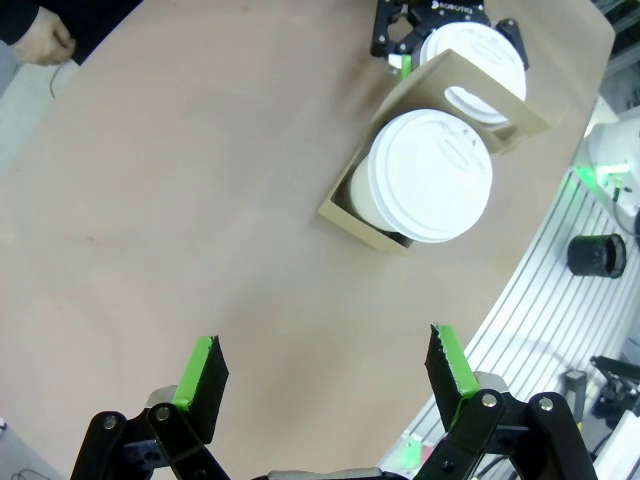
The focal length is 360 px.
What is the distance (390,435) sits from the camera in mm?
394

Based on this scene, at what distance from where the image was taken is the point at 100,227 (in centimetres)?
35.8

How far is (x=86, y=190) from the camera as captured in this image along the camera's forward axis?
14.02 inches

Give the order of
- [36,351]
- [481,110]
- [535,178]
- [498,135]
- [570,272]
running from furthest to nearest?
[570,272] → [535,178] → [36,351] → [498,135] → [481,110]

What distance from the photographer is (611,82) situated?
596 millimetres

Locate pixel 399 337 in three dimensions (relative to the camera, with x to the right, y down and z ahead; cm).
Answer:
(9.1, 10.5, 39.8)

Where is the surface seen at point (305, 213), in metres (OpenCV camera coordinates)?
(-0.015, -0.034, 0.388)

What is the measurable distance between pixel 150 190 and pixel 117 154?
0.207ft

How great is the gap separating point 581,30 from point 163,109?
0.72 metres

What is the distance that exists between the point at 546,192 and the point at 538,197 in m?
0.02

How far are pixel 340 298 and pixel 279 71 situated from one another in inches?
10.58

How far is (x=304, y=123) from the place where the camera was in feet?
1.28

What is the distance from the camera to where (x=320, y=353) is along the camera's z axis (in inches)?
15.20

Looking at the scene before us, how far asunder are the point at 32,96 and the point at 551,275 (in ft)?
5.87

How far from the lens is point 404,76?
286mm

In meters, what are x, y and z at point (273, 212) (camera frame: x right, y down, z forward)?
(-0.049, -0.035, 0.383)

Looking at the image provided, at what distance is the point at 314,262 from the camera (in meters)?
0.39

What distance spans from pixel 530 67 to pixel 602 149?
0.32m

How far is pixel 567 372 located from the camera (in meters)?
0.59

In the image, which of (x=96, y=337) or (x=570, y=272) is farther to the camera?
(x=570, y=272)

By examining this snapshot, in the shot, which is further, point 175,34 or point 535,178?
point 535,178

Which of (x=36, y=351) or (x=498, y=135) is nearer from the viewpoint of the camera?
(x=498, y=135)

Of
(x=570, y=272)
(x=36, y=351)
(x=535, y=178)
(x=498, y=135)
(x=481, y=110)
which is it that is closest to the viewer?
(x=481, y=110)
